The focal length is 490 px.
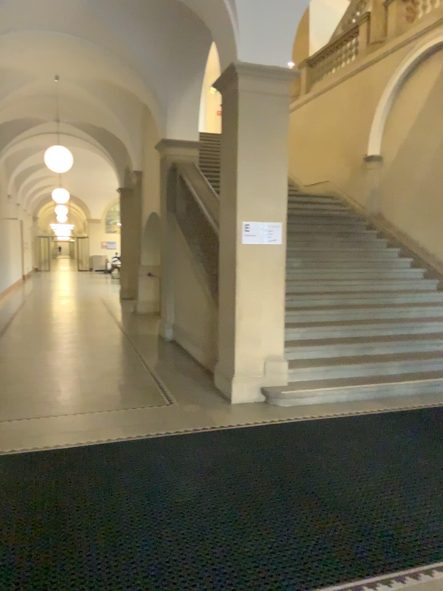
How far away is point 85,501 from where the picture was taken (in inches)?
117

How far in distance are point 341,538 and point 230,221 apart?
3.06 m

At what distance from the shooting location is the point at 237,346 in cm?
486

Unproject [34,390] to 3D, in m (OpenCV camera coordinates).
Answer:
(-1.85, 1.01, 4.85)

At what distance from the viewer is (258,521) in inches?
109

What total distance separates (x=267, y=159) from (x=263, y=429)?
101 inches

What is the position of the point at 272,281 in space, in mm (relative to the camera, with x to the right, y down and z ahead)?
(522, -74, 4918)

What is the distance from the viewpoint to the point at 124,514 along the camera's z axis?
9.28 feet

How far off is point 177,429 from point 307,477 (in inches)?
50.3

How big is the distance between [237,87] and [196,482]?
3.53m

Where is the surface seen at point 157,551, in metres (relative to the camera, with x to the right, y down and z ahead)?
(-0.33, 1.35, 2.50)

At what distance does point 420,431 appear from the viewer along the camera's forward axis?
419cm

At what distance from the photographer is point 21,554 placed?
8.11ft

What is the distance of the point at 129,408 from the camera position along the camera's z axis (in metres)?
4.58

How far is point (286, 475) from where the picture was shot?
10.9 feet

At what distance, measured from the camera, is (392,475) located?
3.37 meters

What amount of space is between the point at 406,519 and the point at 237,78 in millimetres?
3908
